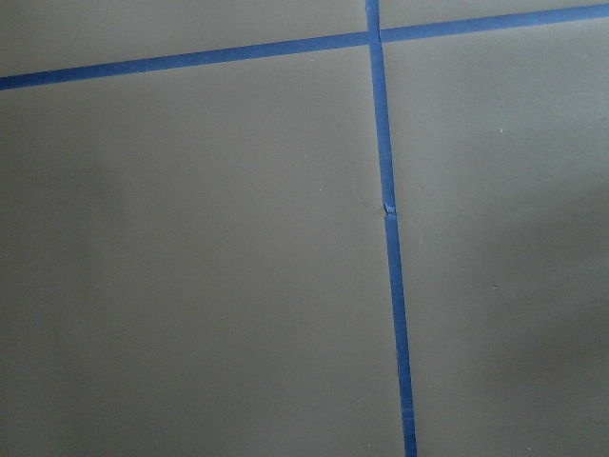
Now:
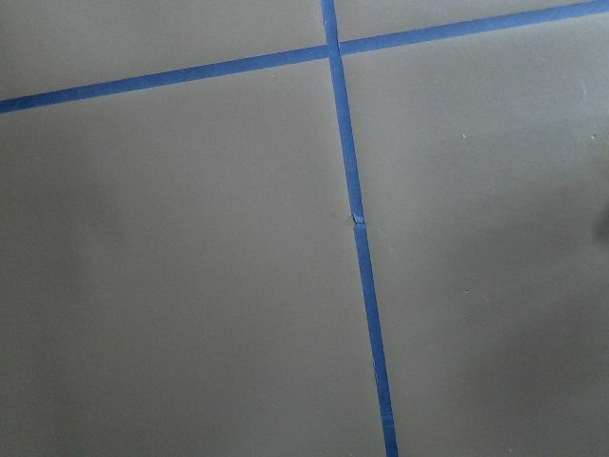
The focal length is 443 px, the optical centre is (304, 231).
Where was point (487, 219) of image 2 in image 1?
[520, 215]
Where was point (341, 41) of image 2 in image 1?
[382, 28]
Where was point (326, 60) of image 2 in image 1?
[366, 47]
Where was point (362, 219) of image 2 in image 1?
[393, 209]
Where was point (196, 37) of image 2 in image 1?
[236, 18]
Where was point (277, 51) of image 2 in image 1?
[317, 36]
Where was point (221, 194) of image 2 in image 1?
[253, 177]
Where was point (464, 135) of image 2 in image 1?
[502, 129]
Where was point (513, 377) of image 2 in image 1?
[537, 376]
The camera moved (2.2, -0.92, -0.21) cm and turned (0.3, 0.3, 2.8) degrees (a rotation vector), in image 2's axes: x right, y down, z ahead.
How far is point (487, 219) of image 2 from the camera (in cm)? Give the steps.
Same point in image 1: (520, 215)
Lens distortion: small
Corrected for the turn = (520, 215) rotated by (-0.3, -0.3, -2.8) degrees = (516, 207)
Parallax in x = 516 - 487 = 29 px
Pixels from centre = 516 - 304 = 212 px
Depth = (focal length × move right - pixels from centre × move ahead) / parallax = (443 × 2.2 - 212 × (-0.21)) / 29 = (974.6 - (-44.52)) / 29 = 1019.12 / 29 = 35.1 cm
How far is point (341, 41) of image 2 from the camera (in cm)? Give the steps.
Same point in image 1: (382, 28)
Lens distortion: small
Corrected for the turn = (382, 28) rotated by (-0.3, -0.3, -2.8) degrees = (370, 27)
Parallax in x = 370 - 341 = 29 px
Pixels from centre = 370 - 304 = 66 px
Depth = (focal length × move right - pixels from centre × move ahead) / parallax = (443 × 2.2 - 66 × (-0.21)) / 29 = (974.6 - (-13.86)) / 29 = 988.46 / 29 = 34.1 cm
